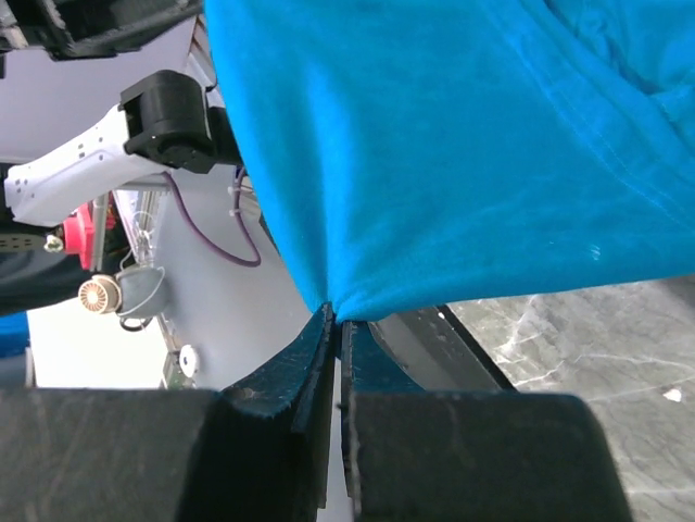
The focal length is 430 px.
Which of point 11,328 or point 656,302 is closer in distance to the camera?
point 656,302

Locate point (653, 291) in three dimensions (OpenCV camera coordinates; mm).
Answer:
(156, 17, 221)

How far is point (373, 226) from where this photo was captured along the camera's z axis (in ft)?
0.549

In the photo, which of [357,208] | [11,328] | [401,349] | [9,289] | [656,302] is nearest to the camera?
[357,208]

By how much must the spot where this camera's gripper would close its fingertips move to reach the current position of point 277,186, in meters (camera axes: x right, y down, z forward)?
(-0.028, -0.049, 0.031)

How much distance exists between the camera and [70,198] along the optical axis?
47.4 cm

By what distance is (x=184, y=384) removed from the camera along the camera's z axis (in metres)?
0.775

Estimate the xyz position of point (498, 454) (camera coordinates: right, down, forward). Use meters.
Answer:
(0.010, 0.014, 0.030)

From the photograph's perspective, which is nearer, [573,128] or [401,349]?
[573,128]

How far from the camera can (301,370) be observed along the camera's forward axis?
0.281 ft

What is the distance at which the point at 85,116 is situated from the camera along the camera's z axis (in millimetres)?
662

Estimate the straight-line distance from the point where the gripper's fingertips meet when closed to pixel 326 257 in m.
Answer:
0.025

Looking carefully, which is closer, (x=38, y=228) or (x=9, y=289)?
(x=38, y=228)

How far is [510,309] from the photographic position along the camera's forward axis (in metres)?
0.285

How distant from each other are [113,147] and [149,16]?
23.4 centimetres

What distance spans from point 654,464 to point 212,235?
23.00 inches

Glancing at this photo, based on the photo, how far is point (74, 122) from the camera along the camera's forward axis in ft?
2.164

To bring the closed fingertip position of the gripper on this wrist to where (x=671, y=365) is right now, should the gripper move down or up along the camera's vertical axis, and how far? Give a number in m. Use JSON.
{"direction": "down", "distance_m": 0.037}

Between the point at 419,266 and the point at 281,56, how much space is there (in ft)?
0.452

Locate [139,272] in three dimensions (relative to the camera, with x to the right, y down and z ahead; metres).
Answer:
(-0.399, 0.025, 0.781)

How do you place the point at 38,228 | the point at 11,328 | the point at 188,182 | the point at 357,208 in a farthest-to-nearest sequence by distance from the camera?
the point at 11,328 → the point at 188,182 → the point at 38,228 → the point at 357,208

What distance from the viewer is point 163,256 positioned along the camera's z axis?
84.1 cm

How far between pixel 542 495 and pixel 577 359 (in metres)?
0.257

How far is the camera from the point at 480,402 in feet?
0.107

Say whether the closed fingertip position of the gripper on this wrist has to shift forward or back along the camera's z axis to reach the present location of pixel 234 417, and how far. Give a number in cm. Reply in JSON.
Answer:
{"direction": "back", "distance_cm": 11.2}

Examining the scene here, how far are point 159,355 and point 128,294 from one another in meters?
0.213

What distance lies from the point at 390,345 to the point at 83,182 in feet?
1.204
